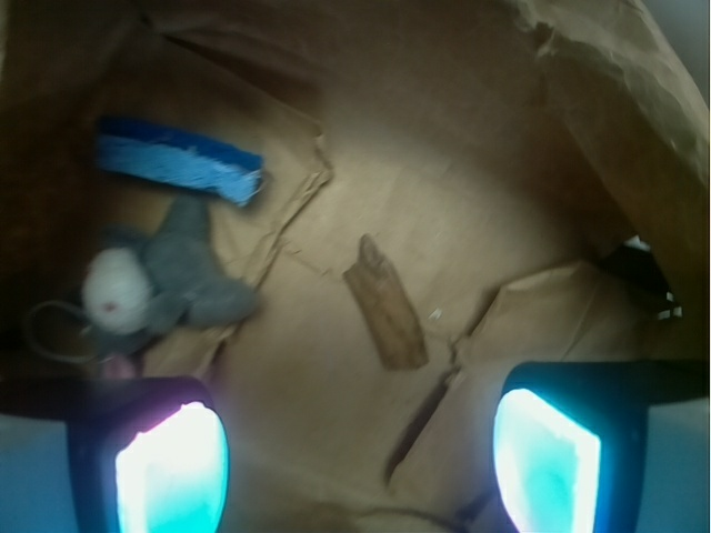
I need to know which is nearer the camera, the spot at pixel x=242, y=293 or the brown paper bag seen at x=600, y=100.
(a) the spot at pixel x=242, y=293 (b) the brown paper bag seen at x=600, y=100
(b)

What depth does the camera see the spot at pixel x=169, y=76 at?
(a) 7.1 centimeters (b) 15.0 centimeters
(b)

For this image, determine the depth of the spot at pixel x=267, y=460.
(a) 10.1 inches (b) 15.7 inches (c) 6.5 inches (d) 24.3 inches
(c)

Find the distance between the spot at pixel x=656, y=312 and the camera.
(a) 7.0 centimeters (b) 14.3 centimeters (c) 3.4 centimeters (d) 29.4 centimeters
(b)

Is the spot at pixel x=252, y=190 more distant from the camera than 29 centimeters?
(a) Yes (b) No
(b)

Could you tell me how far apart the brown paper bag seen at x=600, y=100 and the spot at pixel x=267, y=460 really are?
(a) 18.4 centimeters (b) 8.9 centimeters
(a)

